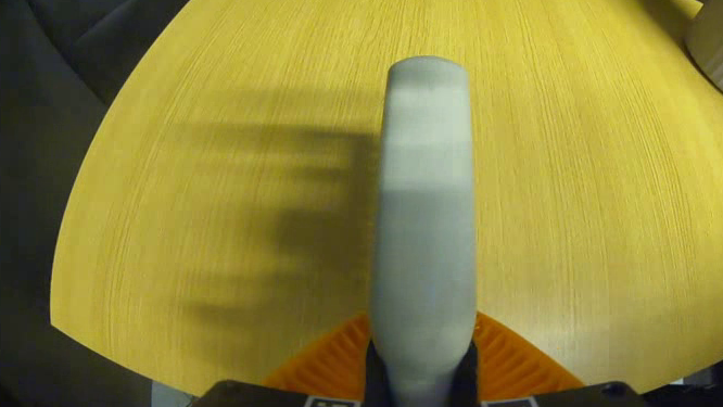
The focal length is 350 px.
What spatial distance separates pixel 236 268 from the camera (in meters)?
0.241

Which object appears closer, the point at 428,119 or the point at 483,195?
the point at 428,119

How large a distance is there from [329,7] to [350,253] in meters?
0.311

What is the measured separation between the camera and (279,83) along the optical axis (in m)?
0.301

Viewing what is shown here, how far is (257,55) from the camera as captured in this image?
0.315m

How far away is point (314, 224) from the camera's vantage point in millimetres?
250

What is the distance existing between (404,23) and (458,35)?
0.062m

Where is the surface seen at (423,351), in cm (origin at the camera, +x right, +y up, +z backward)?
(1.8, -5.4, -10.2)

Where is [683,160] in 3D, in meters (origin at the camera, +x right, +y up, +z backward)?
(0.336, 0.038, -0.248)

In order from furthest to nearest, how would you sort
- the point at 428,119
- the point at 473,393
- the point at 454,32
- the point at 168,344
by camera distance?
the point at 454,32, the point at 168,344, the point at 428,119, the point at 473,393

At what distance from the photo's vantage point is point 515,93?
0.949 feet

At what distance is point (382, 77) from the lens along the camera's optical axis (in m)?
0.298

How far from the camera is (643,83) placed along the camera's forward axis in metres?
0.287

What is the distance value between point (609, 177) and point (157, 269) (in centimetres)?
39.2

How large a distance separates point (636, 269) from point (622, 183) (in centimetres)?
9.1

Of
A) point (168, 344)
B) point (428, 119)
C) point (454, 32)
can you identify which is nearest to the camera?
point (428, 119)

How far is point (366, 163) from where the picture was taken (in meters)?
0.266

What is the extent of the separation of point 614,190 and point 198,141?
0.371 metres

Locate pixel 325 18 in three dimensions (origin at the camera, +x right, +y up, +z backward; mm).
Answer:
(-48, 227, -333)

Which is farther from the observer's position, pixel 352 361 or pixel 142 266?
pixel 142 266

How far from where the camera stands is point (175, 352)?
0.219m

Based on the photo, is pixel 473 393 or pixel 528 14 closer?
pixel 473 393

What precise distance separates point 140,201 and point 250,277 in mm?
129
